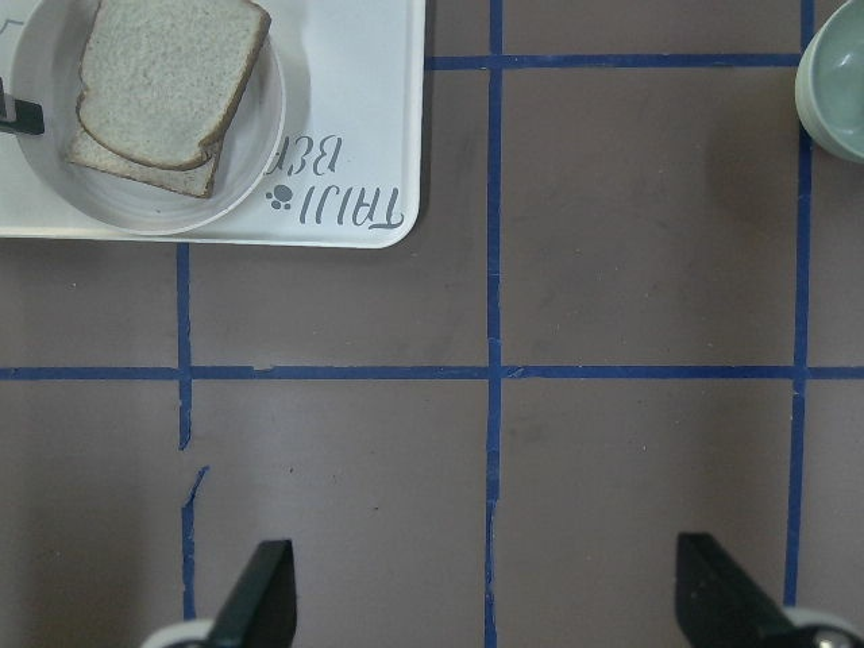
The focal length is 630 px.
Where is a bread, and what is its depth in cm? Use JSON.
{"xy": [166, 64], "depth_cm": 43.9}
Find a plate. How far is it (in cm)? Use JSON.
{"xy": [46, 80], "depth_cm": 47.0}
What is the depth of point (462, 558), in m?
0.504
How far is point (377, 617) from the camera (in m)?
0.507
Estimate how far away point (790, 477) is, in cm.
49.4
